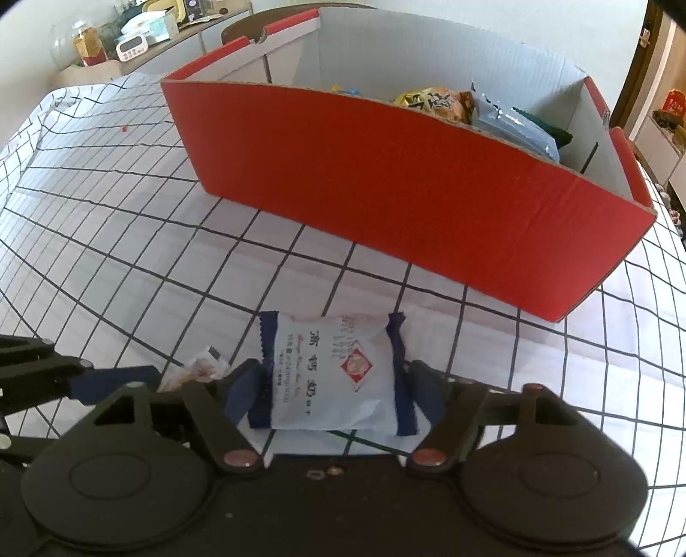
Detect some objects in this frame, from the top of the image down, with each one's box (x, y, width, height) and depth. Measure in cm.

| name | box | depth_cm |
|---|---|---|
| red cardboard box | [162, 7, 494, 314] | 13.4 |
| yellow snack packet | [394, 87, 75, 37] | 18.0 |

